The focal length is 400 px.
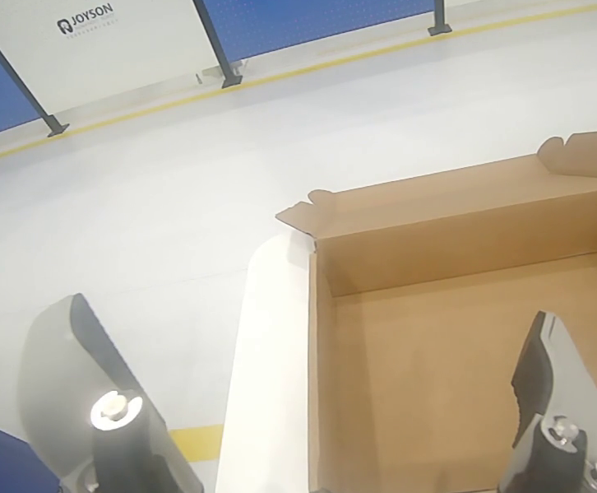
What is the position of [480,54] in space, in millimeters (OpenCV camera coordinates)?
(1107, -1171, 2410)

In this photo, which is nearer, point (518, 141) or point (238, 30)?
point (518, 141)

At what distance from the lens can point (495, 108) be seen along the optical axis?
6.390 feet

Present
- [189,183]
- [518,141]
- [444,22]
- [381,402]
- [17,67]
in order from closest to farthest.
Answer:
[381,402], [518,141], [189,183], [444,22], [17,67]

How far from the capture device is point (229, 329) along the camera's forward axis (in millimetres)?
1421

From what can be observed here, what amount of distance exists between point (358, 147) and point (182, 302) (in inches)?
44.41

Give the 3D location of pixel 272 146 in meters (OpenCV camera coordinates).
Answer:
(-0.138, -0.548, 2.282)

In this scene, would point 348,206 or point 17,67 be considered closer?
point 348,206

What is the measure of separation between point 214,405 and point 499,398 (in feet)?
3.581

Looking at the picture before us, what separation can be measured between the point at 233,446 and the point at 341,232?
0.221m

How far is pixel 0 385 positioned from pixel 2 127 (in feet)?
9.185

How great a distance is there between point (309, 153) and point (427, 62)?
107.7 centimetres

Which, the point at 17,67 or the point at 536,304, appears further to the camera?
the point at 17,67

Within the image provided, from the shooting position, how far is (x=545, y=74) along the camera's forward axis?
2048 mm

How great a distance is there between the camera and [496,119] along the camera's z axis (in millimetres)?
1868

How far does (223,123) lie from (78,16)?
4.221ft

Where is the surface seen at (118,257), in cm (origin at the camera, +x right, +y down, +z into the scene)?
(-83.3, 5.4, 192.5)

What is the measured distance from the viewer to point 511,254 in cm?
36.5

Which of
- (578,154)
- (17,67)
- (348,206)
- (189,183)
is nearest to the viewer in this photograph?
(578,154)

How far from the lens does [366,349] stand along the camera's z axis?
0.361m

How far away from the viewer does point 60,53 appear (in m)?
3.100

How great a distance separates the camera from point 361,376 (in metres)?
0.342

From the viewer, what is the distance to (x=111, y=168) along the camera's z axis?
2.656 meters
